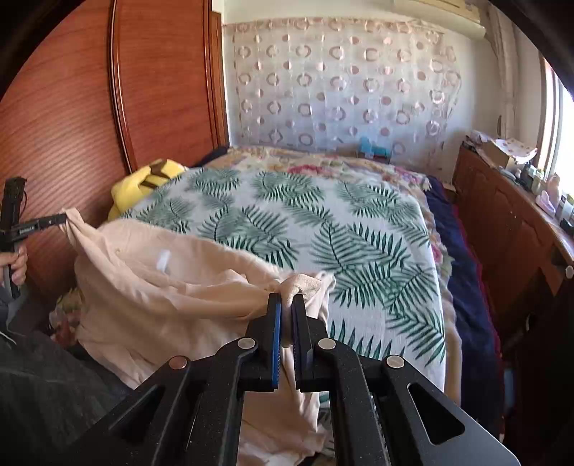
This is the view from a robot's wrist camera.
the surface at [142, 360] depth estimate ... 16.6cm
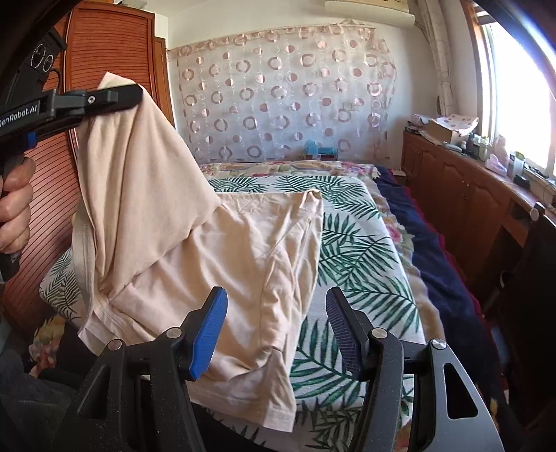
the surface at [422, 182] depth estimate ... 149.1cm
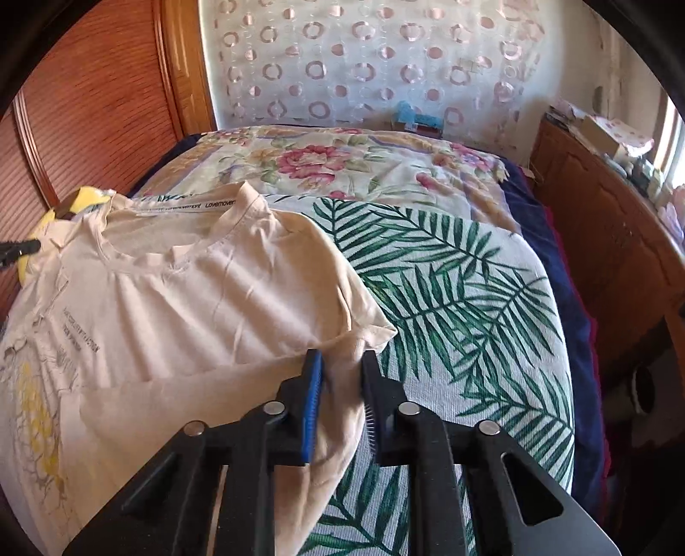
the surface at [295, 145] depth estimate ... 90.8cm
